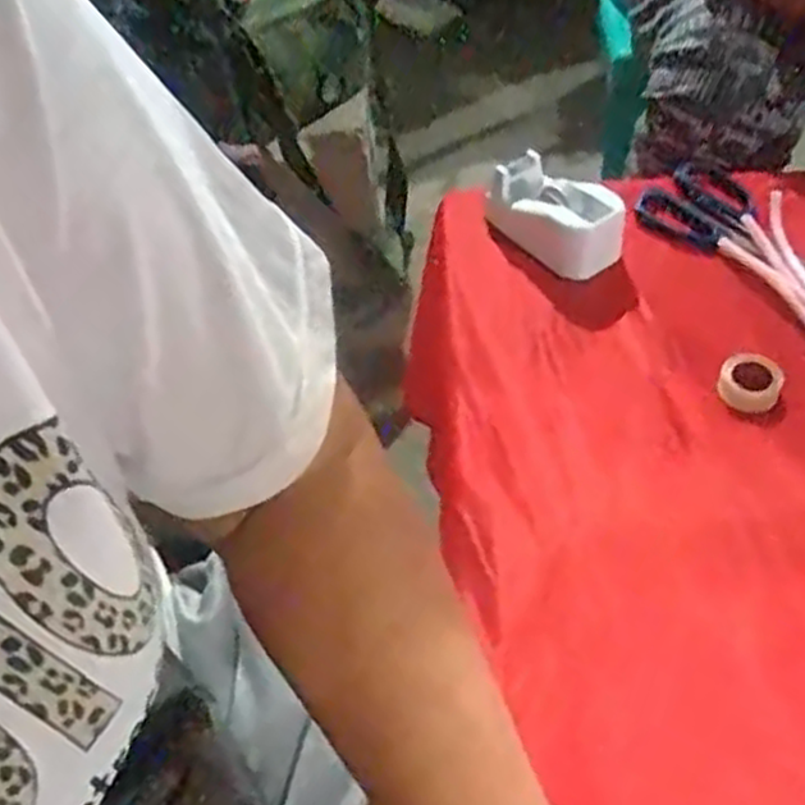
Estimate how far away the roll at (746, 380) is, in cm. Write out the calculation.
Opposite edges: (715, 384), (784, 384)
Real size ≈ 4.1 cm
Apparent size = 784 - 715 = 69 px
Focal length ≈ 900 px
Depth = focal length * real size / apparent size = 900 * 4.1 / 69 = 53.5 cm
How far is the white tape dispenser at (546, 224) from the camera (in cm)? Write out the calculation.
Opposite edges: (489, 187), (622, 253)
Real size ≈ 10.2 cm
Apparent size = sqrt((622 - 489)^2 + (253 - 187)^2) = 148 px
Depth = focal length * real size / apparent size = 900 * 10.2 / 148 = 62.0 cm
